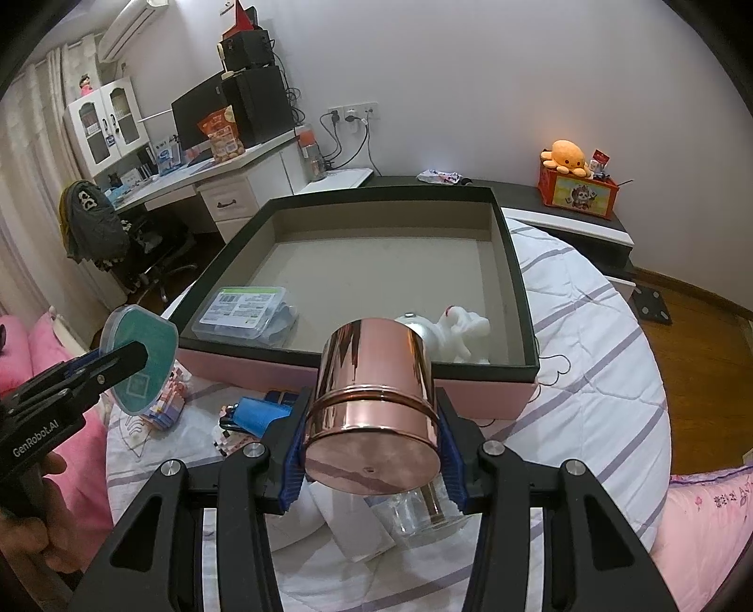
Prompt: I'd like the distance from the camera to the rose-gold metal cylinder @ [370, 440]. Measure in centimeters. Tell me briefly.
Response: The depth is 7.6 centimeters.

Prompt: Looking at the picture, what's the actual width of the rose-gold metal cylinder @ [370, 440]? Measure in centimeters. Tell me briefly.
Response: Close to 4.0 centimeters.

Prompt: Say the depth of the striped cloth @ [602, 415]. Measure in centimeters. Tell me briefly.
Response: 14.9 centimeters from the camera.

Prompt: How far does the rose-gold metal cylinder @ [370, 440] sit from the striped cloth @ [602, 415]? Measure in centimeters. Tell me briefly.
Response: Estimated: 18.3 centimeters.

